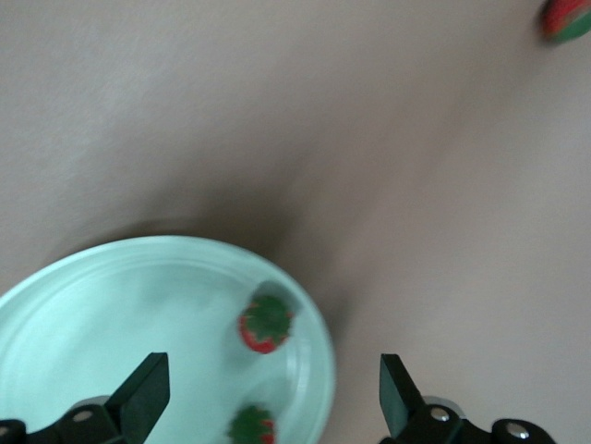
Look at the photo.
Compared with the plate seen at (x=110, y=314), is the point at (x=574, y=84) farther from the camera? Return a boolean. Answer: True
